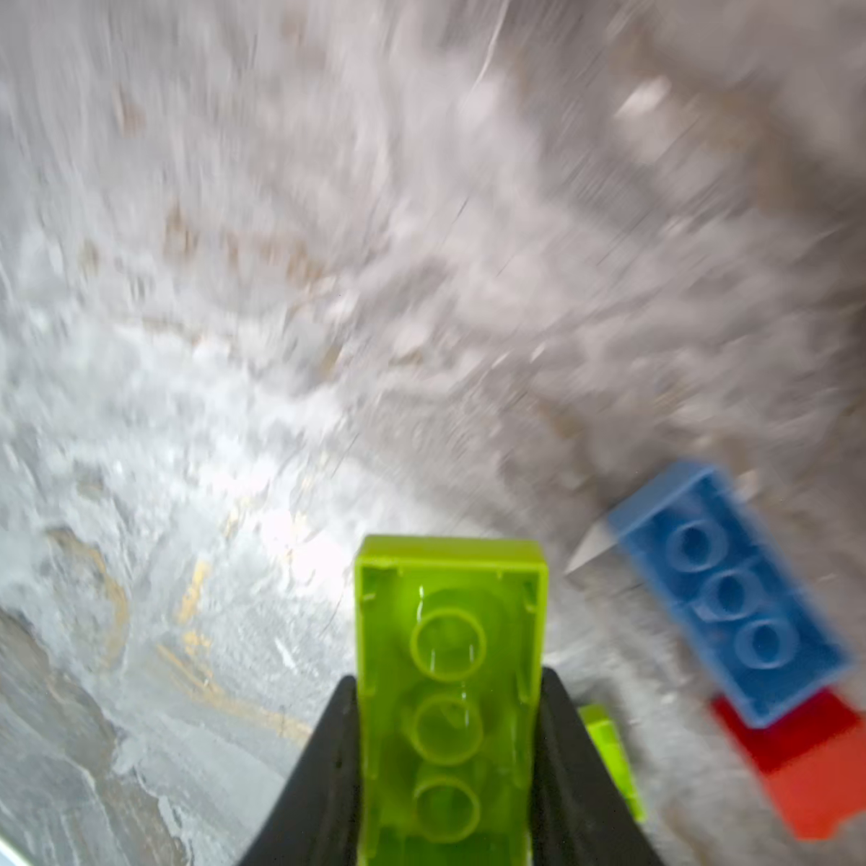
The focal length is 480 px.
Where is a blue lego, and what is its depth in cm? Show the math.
Position in the image: (702, 554)
Opposite edges: (679, 623), (776, 556)
Size in the image = √((776 - 679)² + (623 - 556)²) = 118 px
Actual size ≈ 3.1 cm
Depth = focal length × actual size / size in the image = 480 × 3.1 / 118 = 12.6 cm
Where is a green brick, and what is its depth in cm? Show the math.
Position in the image: (452, 597)
Opposite edges: (359, 701), (538, 701)
Size in the image = 538 - 359 = 179 px
Actual size ≈ 3.1 cm
Depth = focal length × actual size / size in the image = 480 × 3.1 / 179 = 8.3 cm
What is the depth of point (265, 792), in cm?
17.3
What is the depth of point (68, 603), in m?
0.176
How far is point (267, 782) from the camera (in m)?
0.173
